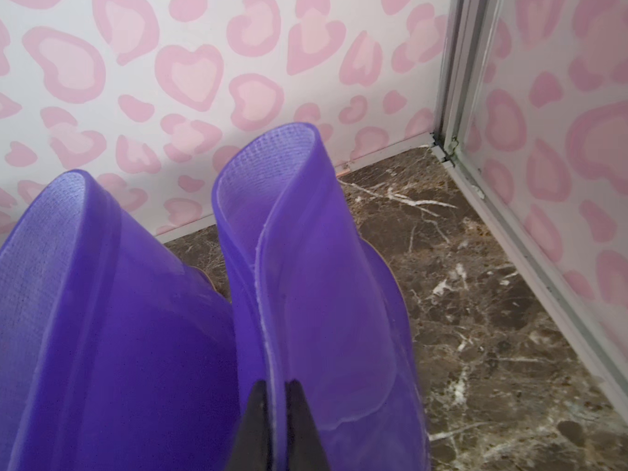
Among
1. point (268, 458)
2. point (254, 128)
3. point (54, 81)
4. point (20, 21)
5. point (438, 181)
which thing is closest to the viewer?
point (268, 458)

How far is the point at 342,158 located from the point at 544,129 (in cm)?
23.2

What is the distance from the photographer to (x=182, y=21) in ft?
0.915

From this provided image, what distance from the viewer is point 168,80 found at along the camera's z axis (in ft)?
1.037

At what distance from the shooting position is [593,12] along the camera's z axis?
10.26 inches

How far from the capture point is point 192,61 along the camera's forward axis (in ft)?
1.012

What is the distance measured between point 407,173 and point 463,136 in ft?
0.332

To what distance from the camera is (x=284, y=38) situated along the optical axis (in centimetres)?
32.1

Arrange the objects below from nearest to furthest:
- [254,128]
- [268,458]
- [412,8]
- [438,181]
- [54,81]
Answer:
1. [268,458]
2. [54,81]
3. [412,8]
4. [254,128]
5. [438,181]

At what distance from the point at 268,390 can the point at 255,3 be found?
1.076 ft

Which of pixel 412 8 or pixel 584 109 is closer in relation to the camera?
pixel 584 109

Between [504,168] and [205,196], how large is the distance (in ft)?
1.332

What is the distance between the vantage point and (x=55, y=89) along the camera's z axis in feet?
0.939

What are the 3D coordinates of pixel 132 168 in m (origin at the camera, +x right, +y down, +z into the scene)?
(-0.245, -0.084, 0.384)

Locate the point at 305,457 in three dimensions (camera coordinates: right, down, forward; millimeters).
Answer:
(-2, 43, 66)

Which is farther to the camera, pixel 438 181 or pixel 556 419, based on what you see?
pixel 438 181

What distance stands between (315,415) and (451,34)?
1.327ft

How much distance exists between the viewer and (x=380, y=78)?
15.49 inches

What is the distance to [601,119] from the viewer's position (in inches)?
11.35

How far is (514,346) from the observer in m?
0.320

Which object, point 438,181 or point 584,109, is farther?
point 438,181

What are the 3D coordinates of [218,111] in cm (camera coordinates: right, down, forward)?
(-11.9, -14.1, 36.1)

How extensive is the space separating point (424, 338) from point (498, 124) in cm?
25.8
